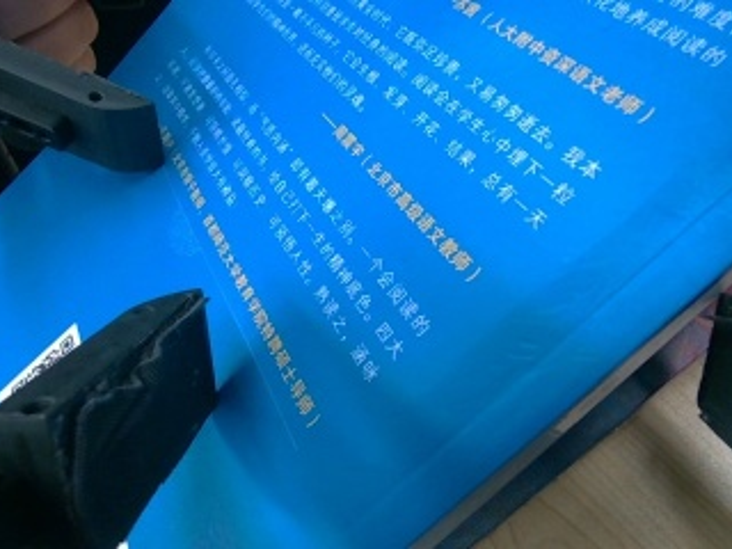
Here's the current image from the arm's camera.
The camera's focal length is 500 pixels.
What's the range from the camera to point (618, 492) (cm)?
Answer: Roughly 14.1 centimetres.
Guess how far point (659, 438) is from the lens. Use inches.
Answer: Estimated at 5.5 inches.
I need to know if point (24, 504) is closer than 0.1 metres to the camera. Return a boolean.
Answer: true
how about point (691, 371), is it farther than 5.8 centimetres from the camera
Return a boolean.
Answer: true
